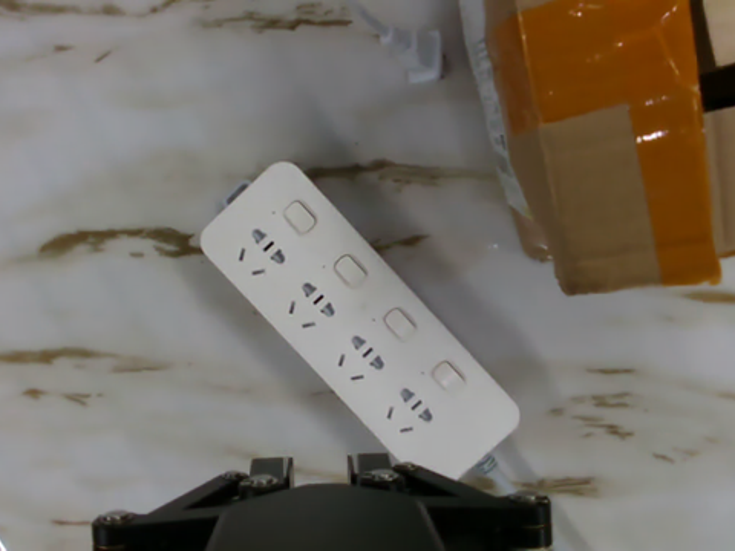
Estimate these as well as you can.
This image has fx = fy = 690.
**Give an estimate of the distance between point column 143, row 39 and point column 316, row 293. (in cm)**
About 18.5 centimetres apart.

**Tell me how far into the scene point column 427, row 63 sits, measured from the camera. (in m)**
Its depth is about 0.416 metres.

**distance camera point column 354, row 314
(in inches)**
Depth: 15.7 inches.

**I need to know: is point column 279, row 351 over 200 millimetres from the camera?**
Yes.

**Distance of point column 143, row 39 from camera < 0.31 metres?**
No.

